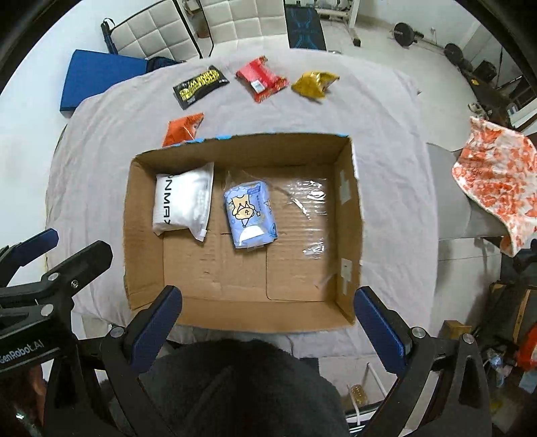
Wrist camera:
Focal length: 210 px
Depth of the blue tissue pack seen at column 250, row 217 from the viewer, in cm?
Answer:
Roughly 33.1 cm
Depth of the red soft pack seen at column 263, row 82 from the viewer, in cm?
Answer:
Roughly 36.3 cm
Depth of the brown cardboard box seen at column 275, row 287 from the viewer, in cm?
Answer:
Roughly 34.6 cm
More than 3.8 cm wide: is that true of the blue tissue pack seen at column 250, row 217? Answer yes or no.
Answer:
Yes
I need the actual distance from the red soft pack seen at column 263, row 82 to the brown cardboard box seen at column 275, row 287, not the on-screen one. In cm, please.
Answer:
Roughly 41.2 cm
